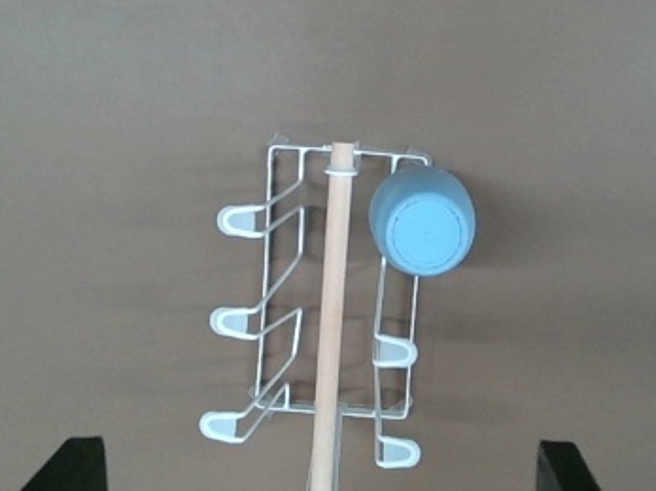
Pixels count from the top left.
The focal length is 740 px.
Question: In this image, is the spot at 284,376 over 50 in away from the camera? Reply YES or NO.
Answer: NO

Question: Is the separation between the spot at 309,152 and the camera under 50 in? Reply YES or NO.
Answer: YES

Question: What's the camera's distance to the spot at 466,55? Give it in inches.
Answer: 23.3 in

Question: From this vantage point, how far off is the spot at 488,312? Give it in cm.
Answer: 63.1 cm

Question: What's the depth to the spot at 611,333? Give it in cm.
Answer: 62.8 cm

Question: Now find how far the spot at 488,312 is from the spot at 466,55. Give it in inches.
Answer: 8.6 in

